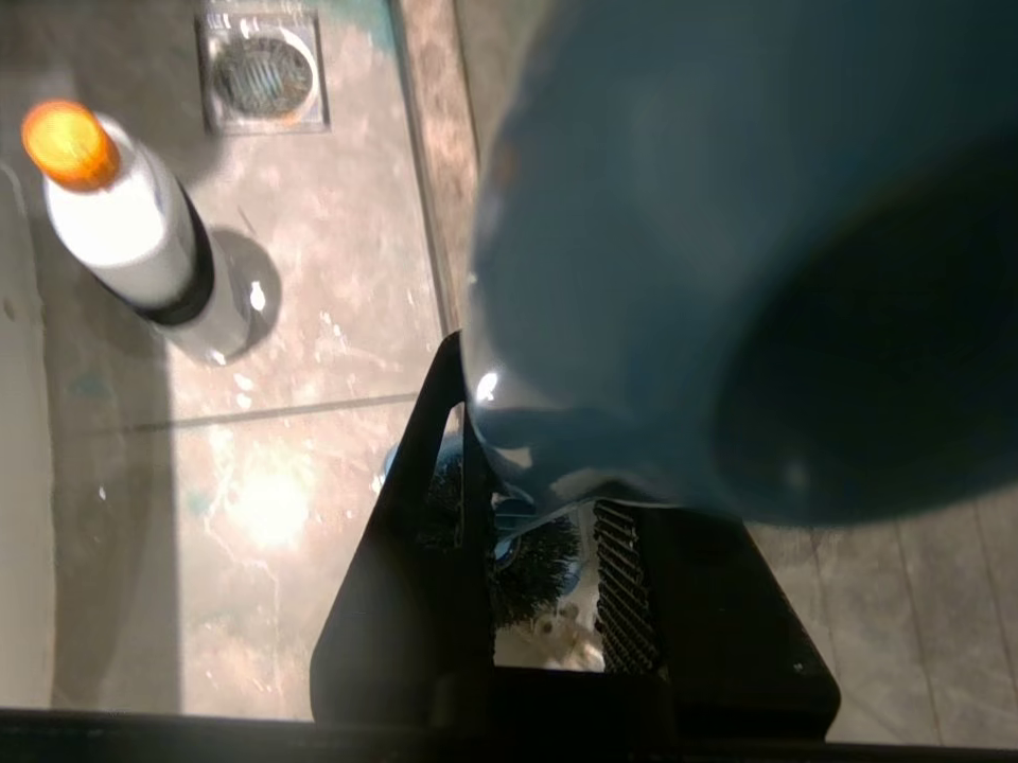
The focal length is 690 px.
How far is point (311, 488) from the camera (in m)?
0.538
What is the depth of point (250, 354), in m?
0.545
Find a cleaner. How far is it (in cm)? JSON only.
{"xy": [119, 208], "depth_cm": 30.4}
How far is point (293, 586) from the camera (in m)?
0.527
